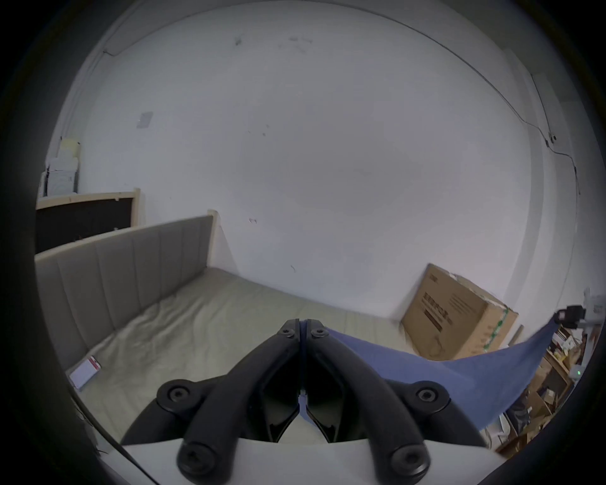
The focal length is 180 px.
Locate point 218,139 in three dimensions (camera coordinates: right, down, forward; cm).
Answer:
(-56.1, -69.1, 97.6)

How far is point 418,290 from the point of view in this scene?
110.4cm

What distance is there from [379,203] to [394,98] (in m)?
0.770

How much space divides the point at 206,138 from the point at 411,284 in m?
1.769

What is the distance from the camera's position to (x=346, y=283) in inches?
44.99

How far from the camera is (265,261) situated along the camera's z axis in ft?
3.745

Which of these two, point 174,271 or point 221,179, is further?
point 221,179

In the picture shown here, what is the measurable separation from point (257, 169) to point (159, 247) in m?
0.709

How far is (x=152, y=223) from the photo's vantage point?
3.689ft

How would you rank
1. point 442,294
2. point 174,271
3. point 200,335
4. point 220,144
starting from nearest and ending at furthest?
point 200,335, point 174,271, point 442,294, point 220,144

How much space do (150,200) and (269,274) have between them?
1.160m

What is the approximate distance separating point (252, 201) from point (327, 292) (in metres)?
0.762

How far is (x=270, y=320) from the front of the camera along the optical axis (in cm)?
83.6

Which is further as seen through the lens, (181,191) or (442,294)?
(181,191)

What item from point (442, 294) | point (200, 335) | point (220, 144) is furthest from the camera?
point (220, 144)

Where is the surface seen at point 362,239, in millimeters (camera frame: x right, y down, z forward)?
(367, -22, 1075)

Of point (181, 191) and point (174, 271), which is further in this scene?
point (181, 191)

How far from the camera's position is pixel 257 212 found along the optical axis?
1.077 metres

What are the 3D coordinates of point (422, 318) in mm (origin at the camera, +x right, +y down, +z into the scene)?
(791, 500, 957)

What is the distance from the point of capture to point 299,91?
880 millimetres

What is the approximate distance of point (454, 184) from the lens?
932 mm

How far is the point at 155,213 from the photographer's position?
110.8cm

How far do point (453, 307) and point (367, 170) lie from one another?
3.101 ft
